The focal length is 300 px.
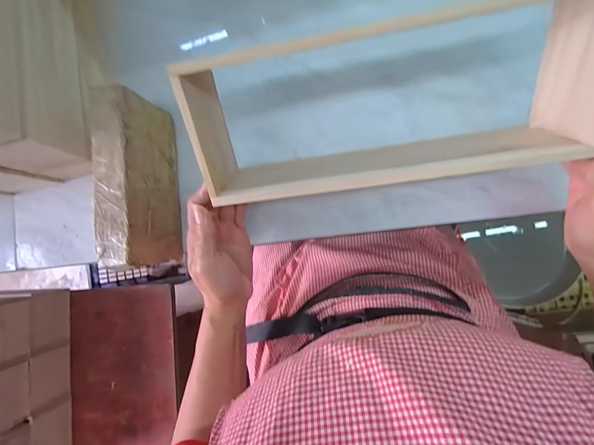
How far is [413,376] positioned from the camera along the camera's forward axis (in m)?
0.190

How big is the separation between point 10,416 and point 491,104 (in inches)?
38.77

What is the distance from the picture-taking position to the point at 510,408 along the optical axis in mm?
170

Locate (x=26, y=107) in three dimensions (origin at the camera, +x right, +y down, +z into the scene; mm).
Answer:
(-292, -124, 324)

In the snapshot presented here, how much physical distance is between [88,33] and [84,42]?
2.2 cm

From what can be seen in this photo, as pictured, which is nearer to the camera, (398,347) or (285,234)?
(398,347)

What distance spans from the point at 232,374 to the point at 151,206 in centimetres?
22.1

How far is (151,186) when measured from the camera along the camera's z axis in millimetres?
373

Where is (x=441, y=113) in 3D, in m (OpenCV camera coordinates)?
(0.175, -0.132, 0.364)

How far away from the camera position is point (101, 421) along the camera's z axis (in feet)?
2.334

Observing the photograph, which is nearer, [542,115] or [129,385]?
[542,115]

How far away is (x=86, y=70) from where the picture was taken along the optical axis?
42.5 cm

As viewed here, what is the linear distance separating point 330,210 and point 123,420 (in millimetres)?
737

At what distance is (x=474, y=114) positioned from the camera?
36.0 centimetres

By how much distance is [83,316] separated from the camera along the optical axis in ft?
2.419

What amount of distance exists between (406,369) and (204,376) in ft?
0.745

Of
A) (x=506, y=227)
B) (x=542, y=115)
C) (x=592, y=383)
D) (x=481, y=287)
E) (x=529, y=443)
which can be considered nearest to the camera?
(x=529, y=443)

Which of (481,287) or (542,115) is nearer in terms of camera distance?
(542,115)

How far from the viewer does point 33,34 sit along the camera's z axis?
1.142 ft

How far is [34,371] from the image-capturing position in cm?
65.1

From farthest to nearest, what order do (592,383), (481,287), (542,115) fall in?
(481,287) > (542,115) > (592,383)

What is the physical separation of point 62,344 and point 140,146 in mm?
636

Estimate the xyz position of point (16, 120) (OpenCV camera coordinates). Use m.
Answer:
(-0.295, -0.107, 0.316)
